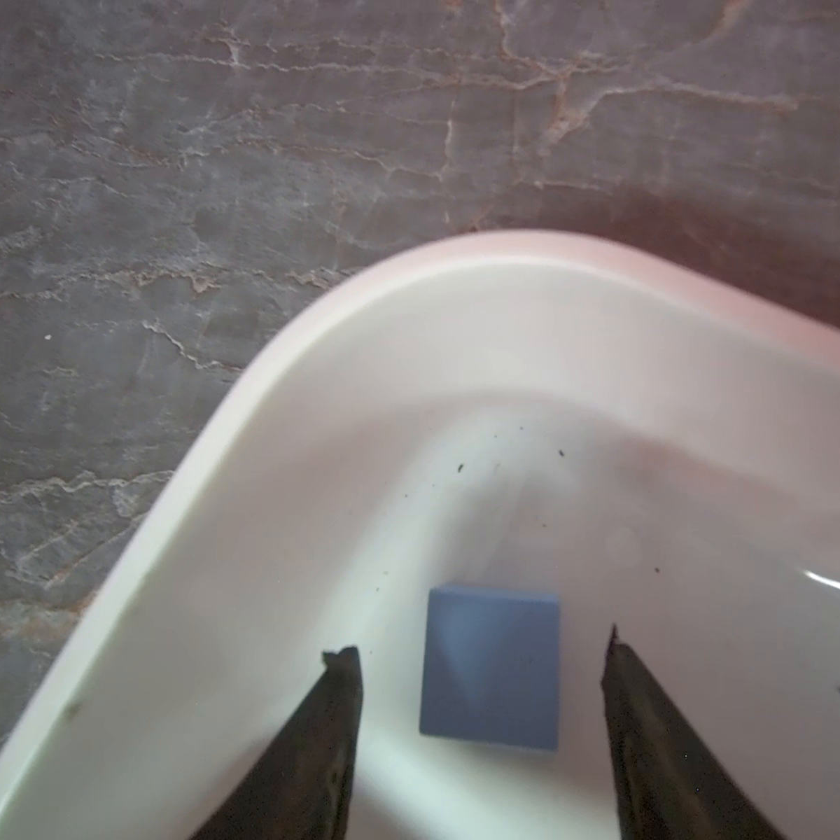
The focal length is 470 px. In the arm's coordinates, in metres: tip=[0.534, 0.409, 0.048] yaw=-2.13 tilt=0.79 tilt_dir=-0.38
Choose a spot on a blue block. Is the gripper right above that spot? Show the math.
Blue block: pixel (493, 631)
Going straight down, the gripper lands at: (486, 673)
Error right in the image ≈ 0.002 m
Error up in the image ≈ 0.008 m
Image right, in the arm's axes = (cos(yaw), sin(yaw)) = (cos(-2.13), sin(-2.13)) = (-0.531, -0.848)
Image up, in the arm's axes = (-sin(yaw), cos(yaw)) = (0.848, -0.531)
Move = error right × image right + error up × image up = 0.002 × (-0.531, -0.848) + 0.008 × (0.848, -0.531) = (0.006, -0.006) m
Goal = tip + move = (0.534, 0.409) + (0.006, -0.006) = (0.540, 0.403) m
Distance to move = √(0.006² + (-0.006)²) = 0.008 m
Lined up (within 0.02 m)? 0.008 < 0.02, so yes
